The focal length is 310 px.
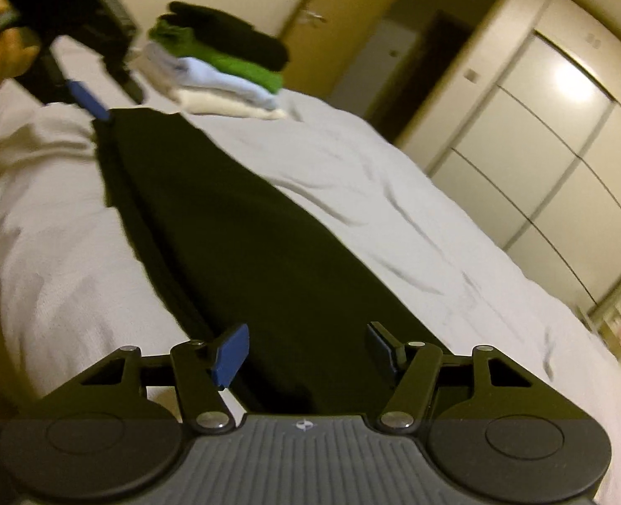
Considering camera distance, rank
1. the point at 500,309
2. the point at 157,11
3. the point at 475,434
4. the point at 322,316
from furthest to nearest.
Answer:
1. the point at 157,11
2. the point at 500,309
3. the point at 322,316
4. the point at 475,434

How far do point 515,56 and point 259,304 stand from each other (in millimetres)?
2667

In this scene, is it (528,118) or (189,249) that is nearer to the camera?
(189,249)

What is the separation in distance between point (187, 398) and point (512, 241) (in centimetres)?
241.5

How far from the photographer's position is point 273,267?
0.796 ft

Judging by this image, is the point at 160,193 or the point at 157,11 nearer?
the point at 160,193

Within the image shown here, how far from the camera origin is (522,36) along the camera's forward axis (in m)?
1.549

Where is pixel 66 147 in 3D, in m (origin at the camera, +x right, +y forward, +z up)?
(-0.223, 0.209, 0.099)

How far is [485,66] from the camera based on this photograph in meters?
1.793

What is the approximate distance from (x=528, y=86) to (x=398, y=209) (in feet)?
7.044

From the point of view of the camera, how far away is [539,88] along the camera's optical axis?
1.613 metres

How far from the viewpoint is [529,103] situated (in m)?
1.690

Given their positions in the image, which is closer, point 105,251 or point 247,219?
point 105,251

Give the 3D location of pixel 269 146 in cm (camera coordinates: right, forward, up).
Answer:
(-6.7, 48.8, 17.5)

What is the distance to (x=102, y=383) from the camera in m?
0.067

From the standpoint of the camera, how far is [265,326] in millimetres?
196

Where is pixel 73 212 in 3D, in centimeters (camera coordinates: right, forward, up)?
(-16.2, 16.8, 2.9)

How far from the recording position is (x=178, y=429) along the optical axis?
1.94 inches

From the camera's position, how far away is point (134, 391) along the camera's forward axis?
0.197 feet

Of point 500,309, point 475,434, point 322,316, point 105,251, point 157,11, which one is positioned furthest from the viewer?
point 157,11

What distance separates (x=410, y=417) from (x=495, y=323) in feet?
1.715

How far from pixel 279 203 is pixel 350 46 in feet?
8.166

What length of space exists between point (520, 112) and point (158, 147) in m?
2.433
